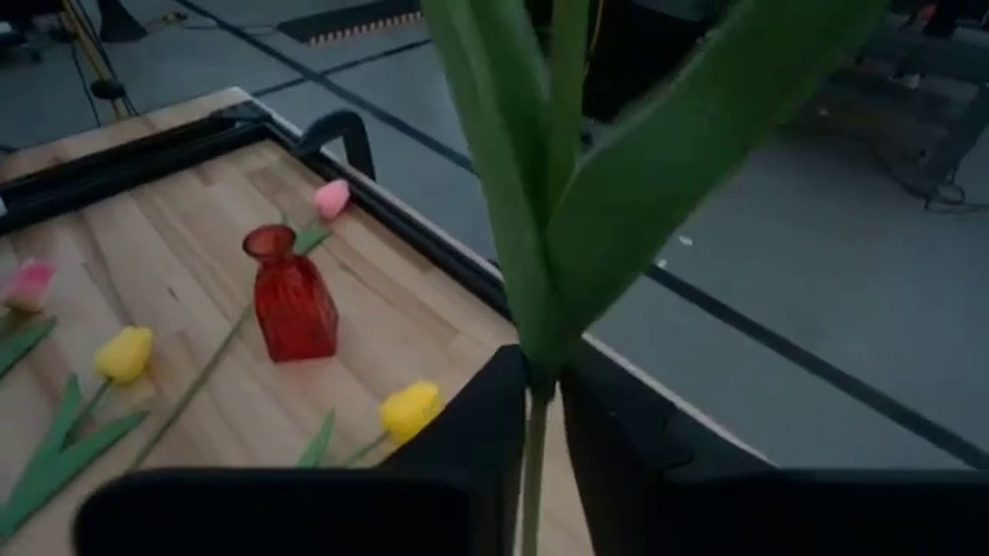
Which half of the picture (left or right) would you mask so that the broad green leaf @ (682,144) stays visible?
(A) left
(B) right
A
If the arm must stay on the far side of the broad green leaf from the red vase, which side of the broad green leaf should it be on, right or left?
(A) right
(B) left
A
